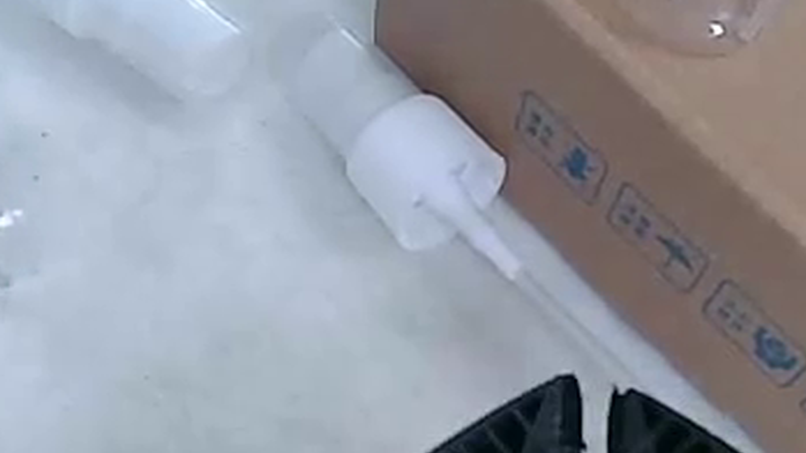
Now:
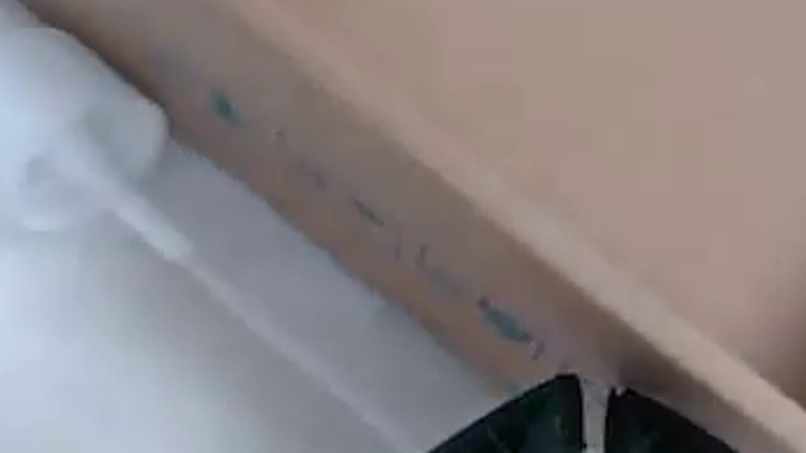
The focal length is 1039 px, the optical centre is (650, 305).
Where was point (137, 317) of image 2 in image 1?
[455, 328]
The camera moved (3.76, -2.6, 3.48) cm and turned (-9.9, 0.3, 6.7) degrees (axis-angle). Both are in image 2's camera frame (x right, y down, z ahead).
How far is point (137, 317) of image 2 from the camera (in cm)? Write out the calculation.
Match in image 1: (455, 328)
Lens distortion: small
Without the rotation = (455, 328) rotated by (9.9, -0.3, -6.7) degrees = (441, 171)
Parallax in x = 441 - 137 = 304 px
Pixels from centre = 441 - 650 = -209 px
Depth = (focal length * move right - pixels from centre * move ahead) / parallax = (1039 * 3.76 - (-209) * 3.48) / 304 = (3906.64 - (-727.32)) / 304 = 4633.96 / 304 = 15.2 cm
